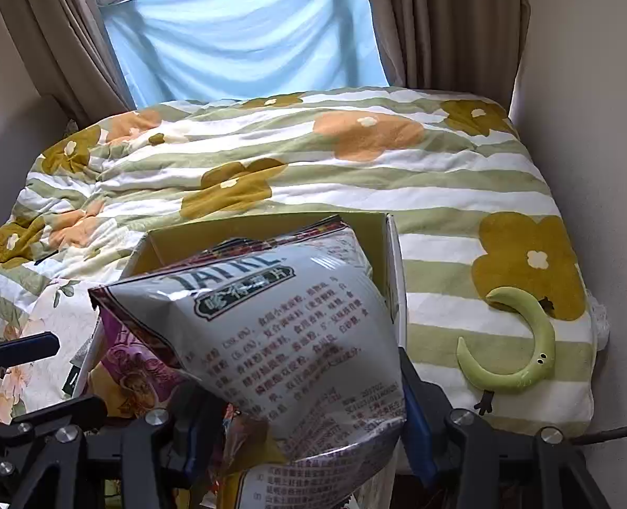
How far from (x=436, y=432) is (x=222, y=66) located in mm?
1523

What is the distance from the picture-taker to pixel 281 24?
1068 millimetres

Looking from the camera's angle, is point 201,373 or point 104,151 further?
point 104,151

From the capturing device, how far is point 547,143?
801 millimetres

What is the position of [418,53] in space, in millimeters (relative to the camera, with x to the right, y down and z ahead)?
(383, -737, 962)

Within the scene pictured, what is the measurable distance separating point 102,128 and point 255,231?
1227mm

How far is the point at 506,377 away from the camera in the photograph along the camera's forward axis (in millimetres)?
392

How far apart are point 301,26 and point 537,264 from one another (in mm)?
1199

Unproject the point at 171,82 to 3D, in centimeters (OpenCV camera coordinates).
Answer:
(-67.5, -84.0, 127.9)

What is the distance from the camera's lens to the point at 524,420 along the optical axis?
36.7 centimetres

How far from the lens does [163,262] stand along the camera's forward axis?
31.5 cm

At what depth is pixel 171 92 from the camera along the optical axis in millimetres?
1323

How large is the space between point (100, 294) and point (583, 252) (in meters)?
0.927

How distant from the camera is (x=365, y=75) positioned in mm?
1222

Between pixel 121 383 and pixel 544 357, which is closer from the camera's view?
pixel 121 383

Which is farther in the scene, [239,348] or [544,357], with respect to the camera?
[544,357]

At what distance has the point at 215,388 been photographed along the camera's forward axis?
2.89 inches
